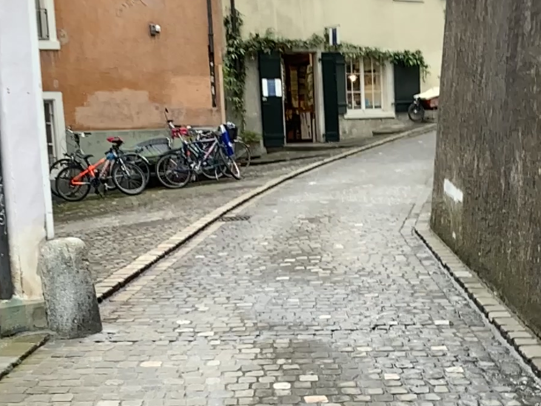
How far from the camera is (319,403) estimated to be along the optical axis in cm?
415

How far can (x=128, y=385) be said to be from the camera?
4483mm

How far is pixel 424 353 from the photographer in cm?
480

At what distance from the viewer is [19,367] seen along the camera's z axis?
188 inches
